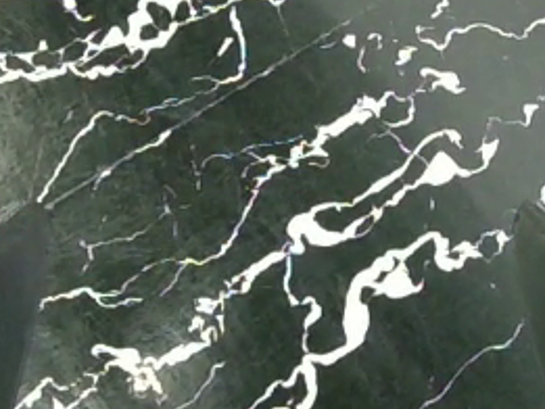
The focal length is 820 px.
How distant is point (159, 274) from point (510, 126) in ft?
0.641

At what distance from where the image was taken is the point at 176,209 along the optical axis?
0.382m

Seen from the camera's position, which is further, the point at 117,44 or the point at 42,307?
the point at 117,44

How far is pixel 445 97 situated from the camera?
420mm

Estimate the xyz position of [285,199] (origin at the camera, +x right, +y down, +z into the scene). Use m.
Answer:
(0.006, -0.003, 0.393)

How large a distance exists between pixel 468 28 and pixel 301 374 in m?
0.200

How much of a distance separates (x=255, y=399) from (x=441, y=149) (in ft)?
0.501

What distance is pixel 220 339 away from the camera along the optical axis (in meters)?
0.376

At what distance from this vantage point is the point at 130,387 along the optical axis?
364mm

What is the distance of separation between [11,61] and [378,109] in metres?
0.180

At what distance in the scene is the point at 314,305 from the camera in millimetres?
387

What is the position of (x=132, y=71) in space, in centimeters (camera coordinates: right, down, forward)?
(-6.7, -6.4, 39.0)

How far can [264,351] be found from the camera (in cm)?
37.8

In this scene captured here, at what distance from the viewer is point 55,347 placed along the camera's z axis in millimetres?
361

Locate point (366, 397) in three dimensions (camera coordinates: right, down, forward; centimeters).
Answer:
(4.3, 8.7, 38.3)

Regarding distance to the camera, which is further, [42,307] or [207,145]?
[207,145]

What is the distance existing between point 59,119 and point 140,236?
66 millimetres

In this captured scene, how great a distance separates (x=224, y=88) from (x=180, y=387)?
0.140m

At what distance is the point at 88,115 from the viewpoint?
1.254 ft

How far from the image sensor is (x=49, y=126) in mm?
378
